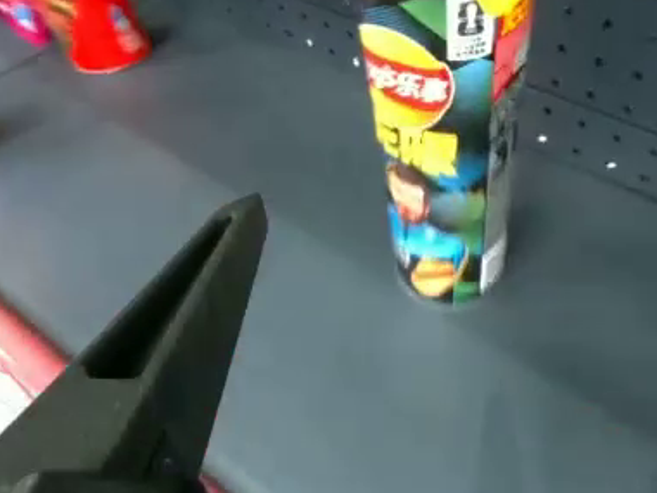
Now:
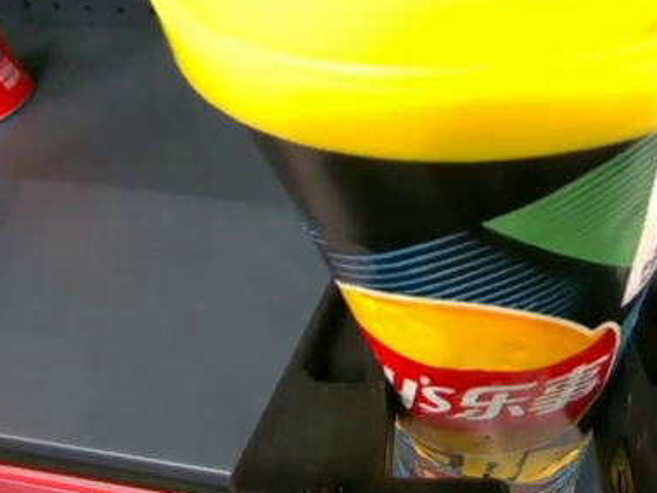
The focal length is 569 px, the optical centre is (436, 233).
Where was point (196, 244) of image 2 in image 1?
[171, 195]
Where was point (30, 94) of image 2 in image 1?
[145, 57]
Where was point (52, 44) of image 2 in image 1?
[177, 23]
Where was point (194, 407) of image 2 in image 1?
[102, 298]
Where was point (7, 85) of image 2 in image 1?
[128, 47]
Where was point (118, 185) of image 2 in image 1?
[152, 138]
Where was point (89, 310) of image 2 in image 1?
[86, 214]
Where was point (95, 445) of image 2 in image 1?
[38, 297]
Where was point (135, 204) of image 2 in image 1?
[154, 154]
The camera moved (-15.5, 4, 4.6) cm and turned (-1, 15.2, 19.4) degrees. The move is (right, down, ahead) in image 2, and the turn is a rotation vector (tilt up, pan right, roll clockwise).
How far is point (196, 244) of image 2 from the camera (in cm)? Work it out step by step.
Same point in image 1: (171, 195)
Lens distortion: small
With the camera's turn undone = (171, 195) rotated by (1, -15.2, -19.4) degrees = (-40, 313)
Disparity in x = -40 − 196 = -236 px
Pixels from centre = -40 − 436 = -476 px
Depth = (focal length × move right − pixels from centre × move ahead) / disparity = (569 × (-15.5) − (-476) × 4.6) / (-236) = (-8819.5 − (-2189.6)) / (-236) = -6629.9 / (-236) = 28.1 cm
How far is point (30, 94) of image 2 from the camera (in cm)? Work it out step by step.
Same point in image 1: (145, 57)
Lens distortion: small
With the camera's turn undone = (145, 57) rotated by (1, -15.2, -19.4) degrees = (-140, 166)
Disparity in x = -140 − 30 = -170 px
Pixels from centre = -140 − 436 = -576 px
Depth = (focal length × move right − pixels from centre × move ahead) / disparity = (569 × (-15.5) − (-576) × 4.6) / (-170) = (-8819.5 − (-2649.6)) / (-170) = -6169.9 / (-170) = 36.3 cm
